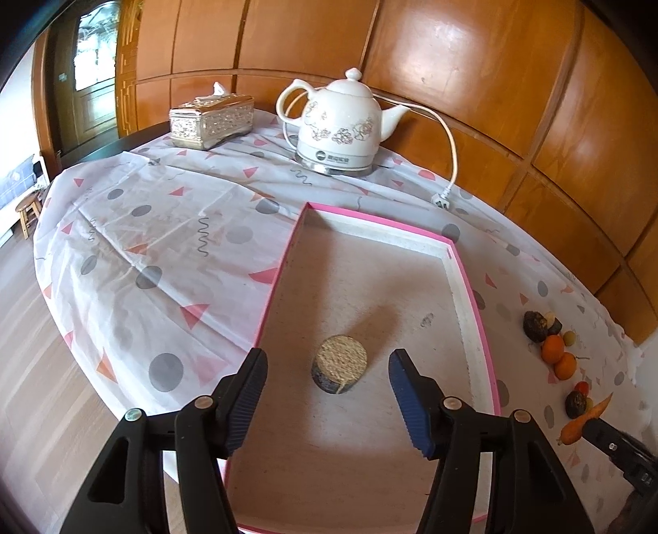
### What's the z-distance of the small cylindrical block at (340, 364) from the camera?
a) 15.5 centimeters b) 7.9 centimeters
a

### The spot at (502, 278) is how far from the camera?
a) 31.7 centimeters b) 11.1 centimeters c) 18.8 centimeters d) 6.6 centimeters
a

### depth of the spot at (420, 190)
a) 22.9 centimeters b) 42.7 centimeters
b

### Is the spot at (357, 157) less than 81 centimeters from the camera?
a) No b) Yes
b

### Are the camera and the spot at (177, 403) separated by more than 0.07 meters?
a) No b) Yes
b

